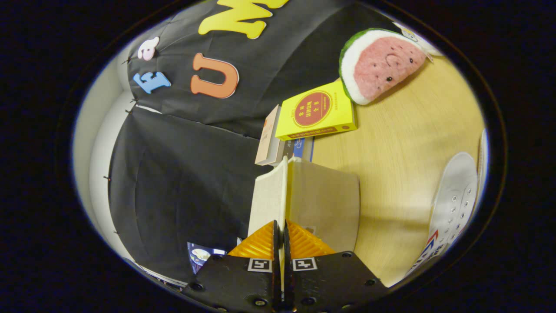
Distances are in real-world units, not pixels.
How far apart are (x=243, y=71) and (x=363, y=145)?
61.3 centimetres

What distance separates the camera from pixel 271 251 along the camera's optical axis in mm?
75

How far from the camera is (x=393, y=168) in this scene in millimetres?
202

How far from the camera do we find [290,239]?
0.306 feet

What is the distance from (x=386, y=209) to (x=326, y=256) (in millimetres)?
206

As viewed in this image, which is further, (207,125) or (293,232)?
(207,125)

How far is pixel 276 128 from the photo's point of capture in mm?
518

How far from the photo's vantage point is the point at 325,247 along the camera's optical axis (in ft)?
0.257

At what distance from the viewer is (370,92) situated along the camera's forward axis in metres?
0.218

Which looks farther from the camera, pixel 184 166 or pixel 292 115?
pixel 184 166

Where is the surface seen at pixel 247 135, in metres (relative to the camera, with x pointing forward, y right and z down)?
(1.016, -0.258, -0.211)

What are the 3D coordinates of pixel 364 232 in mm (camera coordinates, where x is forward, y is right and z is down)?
(201, 162, 163)

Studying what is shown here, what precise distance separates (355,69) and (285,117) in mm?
299

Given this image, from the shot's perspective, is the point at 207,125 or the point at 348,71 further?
the point at 207,125

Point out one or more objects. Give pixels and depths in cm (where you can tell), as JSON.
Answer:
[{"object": "shoe", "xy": [454, 204]}, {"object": "yellow book", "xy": [317, 114], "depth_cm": 36.0}, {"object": "bench", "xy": [403, 152]}, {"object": "plush watermelon slice", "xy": [382, 63]}, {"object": "storage box lid", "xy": [278, 195]}]

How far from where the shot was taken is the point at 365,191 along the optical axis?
24.5 cm

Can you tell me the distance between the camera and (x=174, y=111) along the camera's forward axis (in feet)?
2.534

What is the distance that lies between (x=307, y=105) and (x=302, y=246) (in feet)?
1.347
